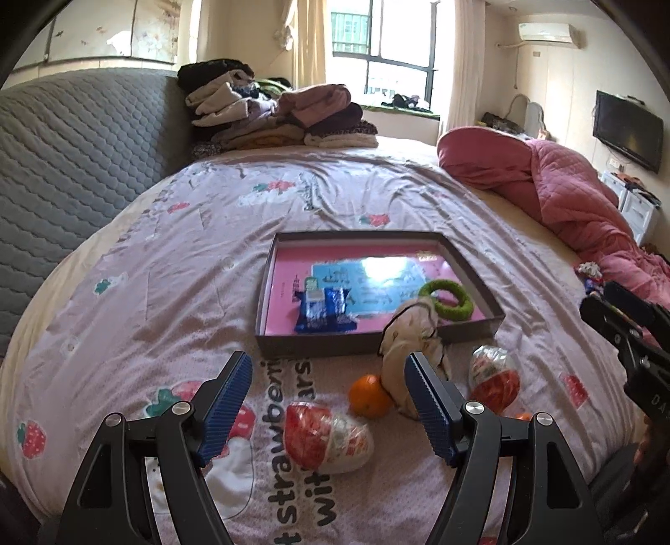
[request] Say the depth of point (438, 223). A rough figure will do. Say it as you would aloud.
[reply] Five hundred twenty-nine millimetres
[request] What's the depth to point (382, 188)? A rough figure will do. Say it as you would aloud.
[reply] Six hundred fifty-one millimetres
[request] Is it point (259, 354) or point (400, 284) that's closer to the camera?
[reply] Point (259, 354)
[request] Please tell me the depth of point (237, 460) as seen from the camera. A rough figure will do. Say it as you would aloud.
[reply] One hundred seventy-two millimetres
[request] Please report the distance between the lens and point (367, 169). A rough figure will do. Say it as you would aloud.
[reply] Seven hundred sixty-eight millimetres
